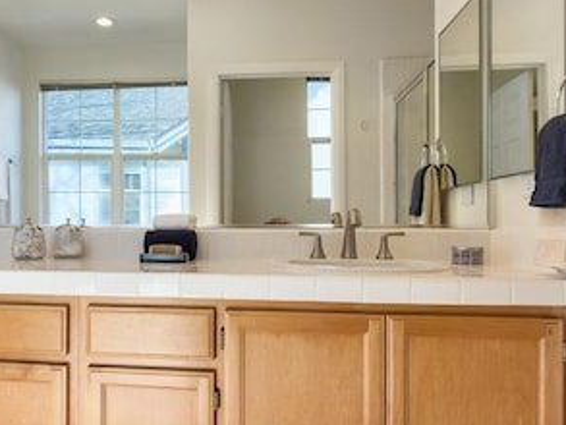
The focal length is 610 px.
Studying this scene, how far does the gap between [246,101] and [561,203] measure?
109 cm

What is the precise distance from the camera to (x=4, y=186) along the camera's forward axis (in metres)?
2.21

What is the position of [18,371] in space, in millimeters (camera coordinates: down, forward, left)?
(431, 1566, 715)

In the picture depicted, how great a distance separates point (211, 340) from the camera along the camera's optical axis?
1.57m

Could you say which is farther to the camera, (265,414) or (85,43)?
(85,43)

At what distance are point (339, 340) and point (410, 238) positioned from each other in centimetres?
75

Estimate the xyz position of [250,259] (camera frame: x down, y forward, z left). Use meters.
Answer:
(0.17, 2.16, 0.12)

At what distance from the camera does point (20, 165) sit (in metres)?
2.20

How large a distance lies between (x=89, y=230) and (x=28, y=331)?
2.22 feet

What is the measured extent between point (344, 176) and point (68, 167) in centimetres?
100

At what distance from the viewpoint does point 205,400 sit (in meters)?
1.56

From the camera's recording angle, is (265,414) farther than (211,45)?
No

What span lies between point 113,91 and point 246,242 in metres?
0.74

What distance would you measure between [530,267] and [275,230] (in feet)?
2.64

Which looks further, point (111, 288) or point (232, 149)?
point (232, 149)

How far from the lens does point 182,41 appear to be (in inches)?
87.8

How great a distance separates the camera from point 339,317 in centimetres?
155

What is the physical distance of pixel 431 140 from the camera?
2.24 meters

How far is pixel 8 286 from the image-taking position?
5.09ft

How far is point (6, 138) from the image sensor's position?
7.23ft

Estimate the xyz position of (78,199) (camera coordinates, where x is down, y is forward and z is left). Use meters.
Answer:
(-0.05, 2.21, 0.77)
